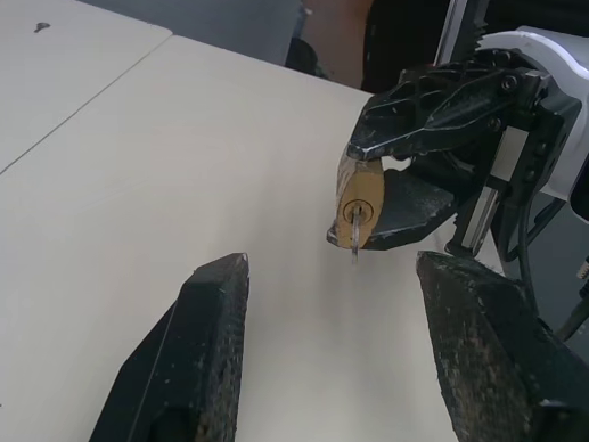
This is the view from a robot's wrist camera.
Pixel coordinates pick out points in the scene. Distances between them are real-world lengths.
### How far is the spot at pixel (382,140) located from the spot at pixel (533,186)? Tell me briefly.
Around 7.6 centimetres, point to point.

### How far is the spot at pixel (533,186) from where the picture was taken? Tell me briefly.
Its depth is about 15.7 centimetres.

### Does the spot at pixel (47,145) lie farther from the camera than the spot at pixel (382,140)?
yes

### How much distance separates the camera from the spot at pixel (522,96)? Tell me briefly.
It's roughly 14.8 centimetres from the lens.

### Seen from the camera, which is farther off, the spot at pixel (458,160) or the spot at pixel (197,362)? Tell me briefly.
Farther: the spot at pixel (458,160)

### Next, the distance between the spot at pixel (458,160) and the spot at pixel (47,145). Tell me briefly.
30.0 centimetres

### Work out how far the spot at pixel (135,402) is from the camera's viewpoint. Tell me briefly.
About 6.1 centimetres from the camera.

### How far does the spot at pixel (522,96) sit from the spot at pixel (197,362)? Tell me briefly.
Approximately 13.8 centimetres.

